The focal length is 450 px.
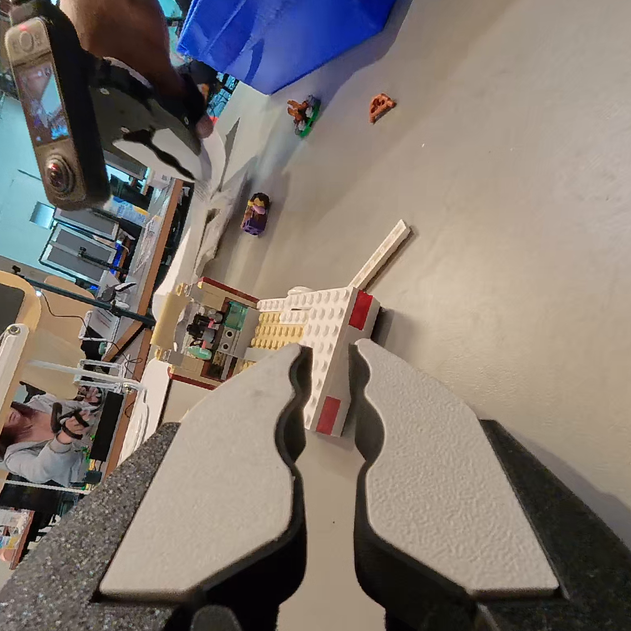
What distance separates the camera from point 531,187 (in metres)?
0.162

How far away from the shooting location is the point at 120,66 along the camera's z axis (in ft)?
1.156

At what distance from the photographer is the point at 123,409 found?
65.32 inches

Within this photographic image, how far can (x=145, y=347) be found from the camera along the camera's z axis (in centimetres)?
174.2

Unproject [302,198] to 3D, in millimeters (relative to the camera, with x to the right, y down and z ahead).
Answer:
(-9, -84, 353)

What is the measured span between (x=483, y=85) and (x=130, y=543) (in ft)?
0.726

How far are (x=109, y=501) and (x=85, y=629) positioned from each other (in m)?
0.022

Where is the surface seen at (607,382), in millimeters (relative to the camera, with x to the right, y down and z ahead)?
(77, 18, 113)

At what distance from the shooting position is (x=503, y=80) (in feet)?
0.650

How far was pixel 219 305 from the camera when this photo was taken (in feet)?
0.928

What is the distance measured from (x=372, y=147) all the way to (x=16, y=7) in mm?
245

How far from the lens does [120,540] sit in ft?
0.219

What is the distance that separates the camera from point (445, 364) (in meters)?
0.164

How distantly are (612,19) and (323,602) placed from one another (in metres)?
0.236

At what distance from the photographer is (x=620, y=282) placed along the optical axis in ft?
0.397

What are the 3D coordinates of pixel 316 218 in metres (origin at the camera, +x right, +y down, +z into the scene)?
(0.002, -0.063, 0.316)
